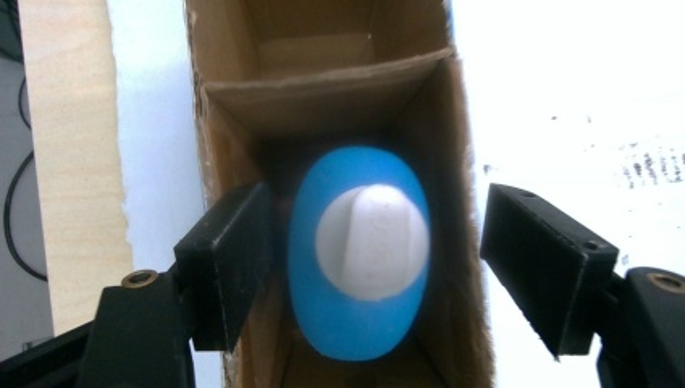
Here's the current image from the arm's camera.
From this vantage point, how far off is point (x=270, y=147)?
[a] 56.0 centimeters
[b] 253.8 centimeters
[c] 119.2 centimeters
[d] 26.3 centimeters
d

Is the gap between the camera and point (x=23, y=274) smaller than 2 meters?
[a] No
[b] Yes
b

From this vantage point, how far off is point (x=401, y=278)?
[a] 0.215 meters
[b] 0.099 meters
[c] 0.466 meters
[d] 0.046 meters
b

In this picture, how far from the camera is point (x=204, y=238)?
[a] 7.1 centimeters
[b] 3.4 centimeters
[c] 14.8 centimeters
a

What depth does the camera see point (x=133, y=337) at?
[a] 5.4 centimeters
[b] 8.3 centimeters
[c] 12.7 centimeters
a

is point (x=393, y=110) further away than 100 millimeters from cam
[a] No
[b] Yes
b

